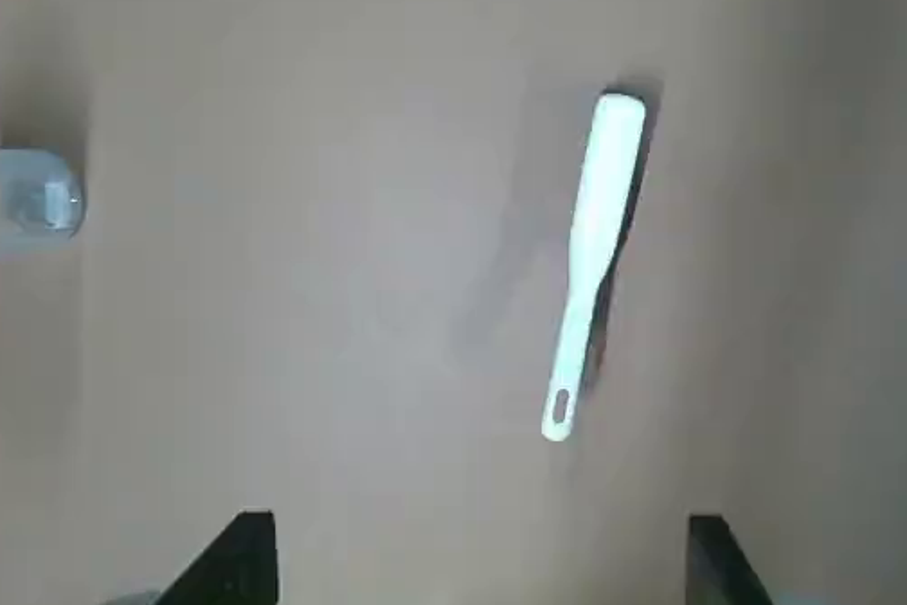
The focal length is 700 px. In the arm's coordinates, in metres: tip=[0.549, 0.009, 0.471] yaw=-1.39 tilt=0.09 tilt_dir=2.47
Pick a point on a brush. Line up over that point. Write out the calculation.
Brush: pixel (592, 261)
Spot straight below the gripper: (559, 259)
Offset right in the picture ≈ 0.029 m
Offset up in the picture ≈ 0.004 m
Picture right, in the arm's axes = (cos(yaw), sin(yaw)) = (cos(-1.39), sin(-1.39)) = (0.180, -0.984)
Picture up, in the arm's axes = (-sin(yaw), cos(yaw)) = (0.984, 0.180)
Move = offset right · picture right + offset up · picture up = 0.029 · (0.180, -0.984) + 0.004 · (0.984, 0.180) = (0.009, -0.028) m
Target = tip + move = (0.549, 0.009) + (0.009, -0.028) = (0.558, -0.019) m
Length of the move = √(0.009² + (-0.028)²) = 0.029 m
Already lined up (within 0.02 m)? 0.029 ≥ 0.02, so no
